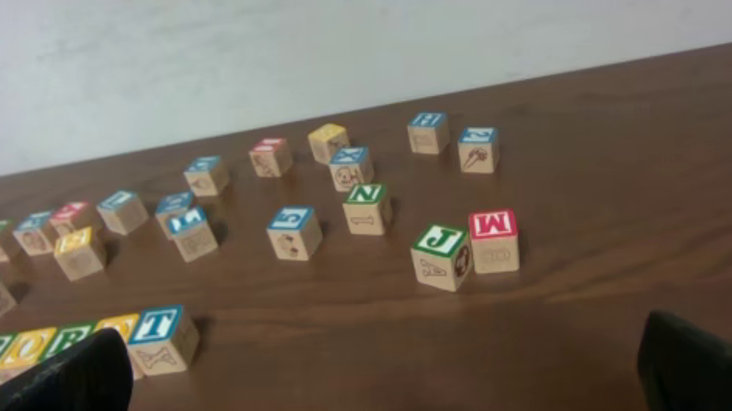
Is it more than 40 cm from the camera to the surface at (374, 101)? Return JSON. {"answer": true}
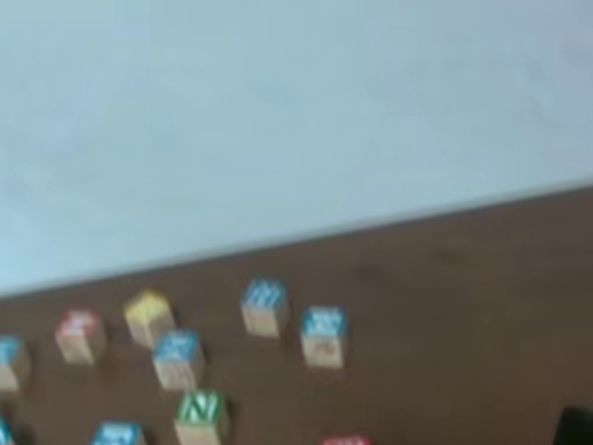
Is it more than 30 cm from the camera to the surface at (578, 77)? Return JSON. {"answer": true}
